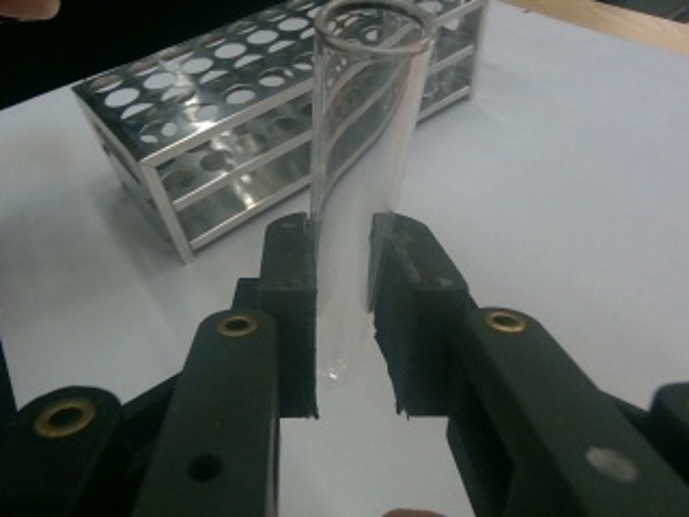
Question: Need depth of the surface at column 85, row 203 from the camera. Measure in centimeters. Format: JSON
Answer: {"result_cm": 30.1}

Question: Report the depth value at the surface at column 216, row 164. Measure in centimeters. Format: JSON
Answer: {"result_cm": 24.6}

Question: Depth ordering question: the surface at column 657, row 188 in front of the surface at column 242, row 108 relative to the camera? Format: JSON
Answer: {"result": false}

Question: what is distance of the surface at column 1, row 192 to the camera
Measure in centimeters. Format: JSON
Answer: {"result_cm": 31.6}

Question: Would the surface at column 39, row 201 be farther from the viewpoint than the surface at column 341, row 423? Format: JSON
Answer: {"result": true}

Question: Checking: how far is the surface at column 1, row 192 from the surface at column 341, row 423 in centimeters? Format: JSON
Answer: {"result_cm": 29.6}

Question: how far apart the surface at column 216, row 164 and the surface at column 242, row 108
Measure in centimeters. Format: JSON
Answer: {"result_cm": 3.4}

